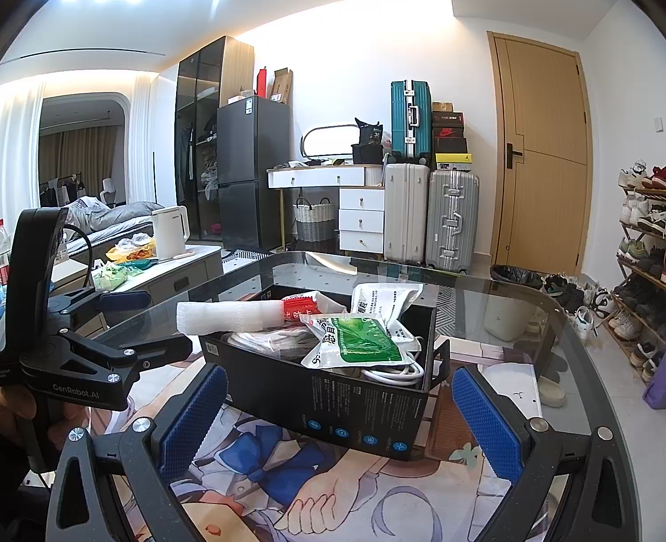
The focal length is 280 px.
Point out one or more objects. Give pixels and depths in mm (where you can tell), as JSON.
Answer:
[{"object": "red-edged packet", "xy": [301, 306], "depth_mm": 229}, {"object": "white cable", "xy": [394, 375]}, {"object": "white pouch", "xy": [383, 299], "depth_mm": 246}, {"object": "black box", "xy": [327, 397], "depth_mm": 167}, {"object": "green-and-white pouch", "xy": [359, 343], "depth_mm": 180}]

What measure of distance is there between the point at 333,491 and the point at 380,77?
2609mm

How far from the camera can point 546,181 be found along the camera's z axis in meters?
1.68

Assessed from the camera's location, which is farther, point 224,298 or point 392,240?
point 392,240

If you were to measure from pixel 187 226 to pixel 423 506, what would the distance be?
4.421 feet

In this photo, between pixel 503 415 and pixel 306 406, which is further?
pixel 306 406

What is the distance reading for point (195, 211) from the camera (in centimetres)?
274.3

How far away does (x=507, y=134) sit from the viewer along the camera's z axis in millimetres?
1710

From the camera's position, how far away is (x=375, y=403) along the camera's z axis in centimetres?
15.3

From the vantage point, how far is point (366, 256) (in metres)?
2.11

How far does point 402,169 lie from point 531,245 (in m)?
1.32

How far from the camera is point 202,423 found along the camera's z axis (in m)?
0.07

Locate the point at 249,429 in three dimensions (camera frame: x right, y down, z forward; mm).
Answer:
(-70, 129, 192)

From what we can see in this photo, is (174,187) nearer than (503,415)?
No

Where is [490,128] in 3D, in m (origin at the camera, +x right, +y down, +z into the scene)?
(1.269, -1.200, 1.756)

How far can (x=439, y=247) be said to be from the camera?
178.6 cm

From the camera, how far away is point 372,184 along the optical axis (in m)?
1.90

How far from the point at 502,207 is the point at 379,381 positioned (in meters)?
2.33
